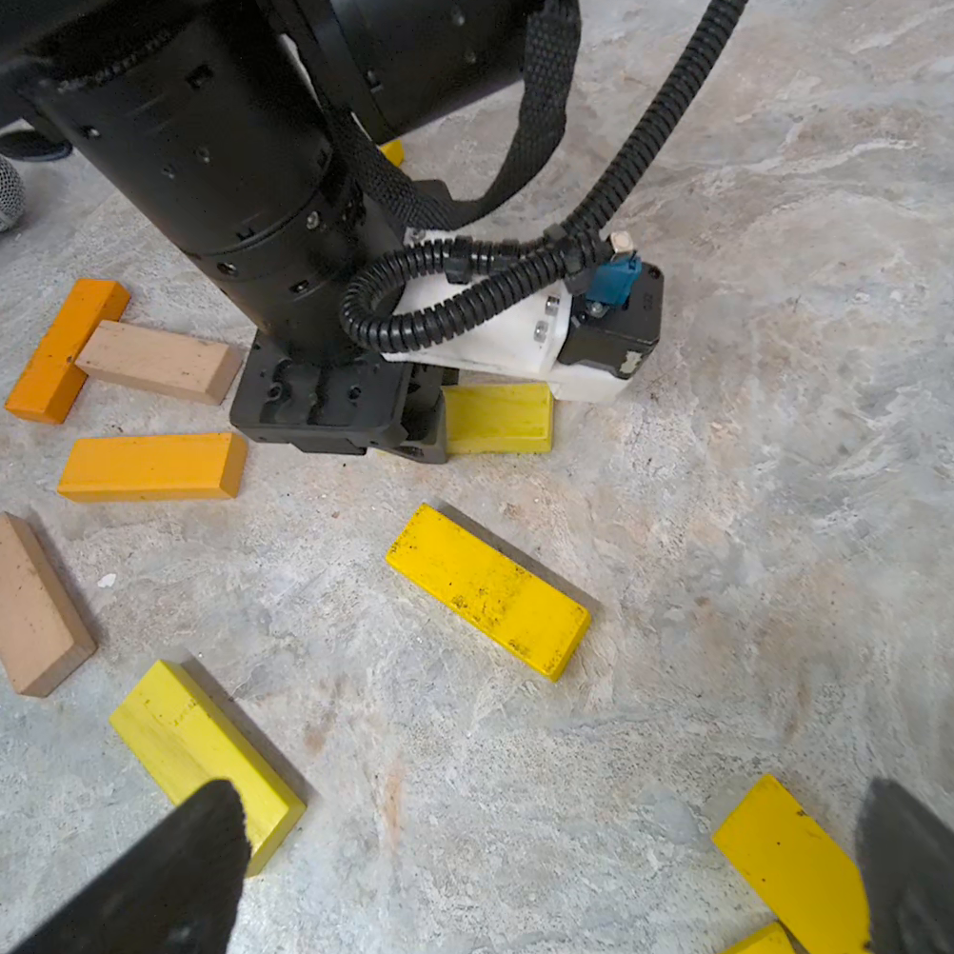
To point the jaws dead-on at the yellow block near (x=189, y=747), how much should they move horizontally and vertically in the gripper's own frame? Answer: It's 0.146 metres to the left and 0.137 metres down.
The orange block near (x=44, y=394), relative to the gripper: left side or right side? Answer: I'd say left.
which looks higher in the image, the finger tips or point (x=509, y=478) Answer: Point (x=509, y=478) is higher in the image.
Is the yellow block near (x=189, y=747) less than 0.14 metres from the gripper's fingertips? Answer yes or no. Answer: No
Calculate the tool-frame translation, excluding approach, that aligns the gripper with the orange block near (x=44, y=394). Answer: In gripper coordinates, pointing the fingers straight at the orange block near (x=44, y=394) calls for a shift of 0.284 metres to the left and 0.052 metres down.
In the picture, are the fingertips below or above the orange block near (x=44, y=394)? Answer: In the picture, the fingertips are below the orange block near (x=44, y=394).
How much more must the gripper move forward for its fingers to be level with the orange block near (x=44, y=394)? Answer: 0.273 metres.
